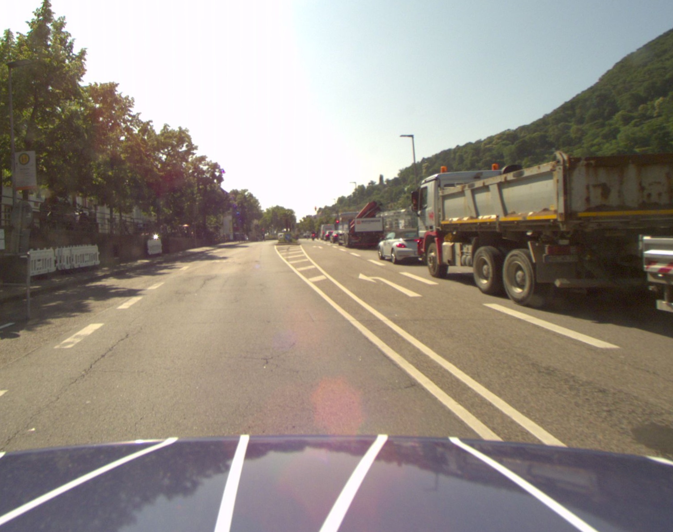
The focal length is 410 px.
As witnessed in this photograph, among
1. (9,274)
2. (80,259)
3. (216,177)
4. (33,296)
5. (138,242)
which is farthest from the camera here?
(216,177)

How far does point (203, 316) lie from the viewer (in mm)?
7822

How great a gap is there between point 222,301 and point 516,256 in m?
6.59

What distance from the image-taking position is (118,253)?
63.1ft

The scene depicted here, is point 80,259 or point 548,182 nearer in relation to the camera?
point 548,182

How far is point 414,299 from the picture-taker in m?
10.3

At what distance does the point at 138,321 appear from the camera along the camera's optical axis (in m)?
7.43

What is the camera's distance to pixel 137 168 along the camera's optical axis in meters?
21.3

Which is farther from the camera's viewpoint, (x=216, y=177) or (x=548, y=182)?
(x=216, y=177)

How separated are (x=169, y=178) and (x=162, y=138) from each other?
283 cm

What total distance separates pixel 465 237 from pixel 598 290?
3.59m

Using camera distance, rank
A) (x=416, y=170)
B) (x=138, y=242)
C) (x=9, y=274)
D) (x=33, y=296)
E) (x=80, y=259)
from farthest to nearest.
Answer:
(x=416, y=170), (x=138, y=242), (x=80, y=259), (x=33, y=296), (x=9, y=274)

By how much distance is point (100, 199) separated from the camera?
27626 millimetres

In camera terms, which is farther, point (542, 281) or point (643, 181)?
point (542, 281)

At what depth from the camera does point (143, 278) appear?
14.4 metres

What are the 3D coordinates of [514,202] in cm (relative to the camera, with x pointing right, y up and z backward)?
(318, 123, -856)

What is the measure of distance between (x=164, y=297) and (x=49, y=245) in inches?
278

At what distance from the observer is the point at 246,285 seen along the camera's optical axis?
12584 mm

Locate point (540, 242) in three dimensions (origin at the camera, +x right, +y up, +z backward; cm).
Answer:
(347, 46, -829)

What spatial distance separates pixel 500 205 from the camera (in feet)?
29.6

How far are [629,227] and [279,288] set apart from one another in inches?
304

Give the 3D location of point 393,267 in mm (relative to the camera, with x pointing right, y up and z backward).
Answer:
(2149, -9, -18233)

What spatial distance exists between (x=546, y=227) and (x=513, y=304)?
5.73 feet
